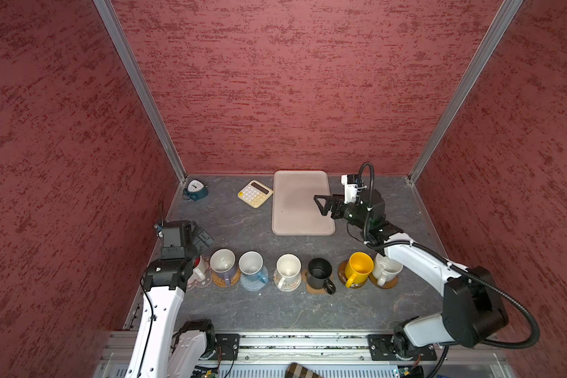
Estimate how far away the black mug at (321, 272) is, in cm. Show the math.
Edges: (321, 257), (321, 287)
True span ~ 10.6 cm
Apparent span = 287 - 257 = 30 px
Focal length ~ 240 px
Depth = focal length * true span / apparent span = 240 * 10.6 / 30 = 84.8 cm
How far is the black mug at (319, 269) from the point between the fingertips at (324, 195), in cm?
28.2
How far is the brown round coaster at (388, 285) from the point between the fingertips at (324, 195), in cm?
40.1
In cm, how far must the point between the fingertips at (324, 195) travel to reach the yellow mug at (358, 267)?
30.5
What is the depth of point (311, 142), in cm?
110.4
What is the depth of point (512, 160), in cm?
72.7
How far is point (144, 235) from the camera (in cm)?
96.8
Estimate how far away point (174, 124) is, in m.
1.05
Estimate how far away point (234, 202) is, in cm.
114.1
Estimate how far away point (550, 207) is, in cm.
61.8
